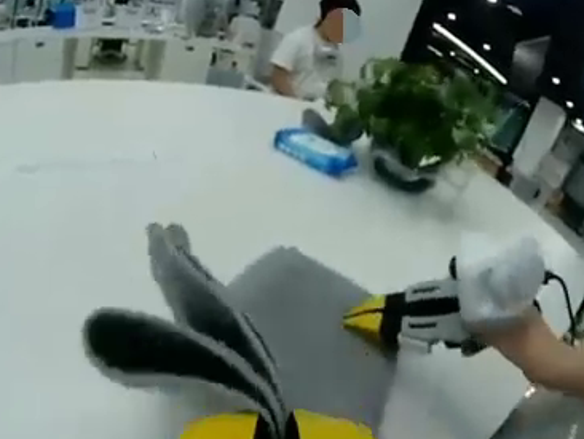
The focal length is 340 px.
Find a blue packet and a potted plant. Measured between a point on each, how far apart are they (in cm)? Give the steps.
Blue packet: pixel (326, 157), depth ≈ 65.9 cm
Potted plant: pixel (425, 117), depth ≈ 60.9 cm
Gap in the image plane ≈ 23.0 cm
Depth gap = 65.9 - 60.9 = 5.0 cm
Straight-line distance = √(gap in the image plane² + depth gap²) = √(23.0² + 5.0²) = 23.5 cm
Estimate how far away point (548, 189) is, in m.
4.181
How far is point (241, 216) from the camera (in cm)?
46.0
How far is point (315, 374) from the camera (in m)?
0.298
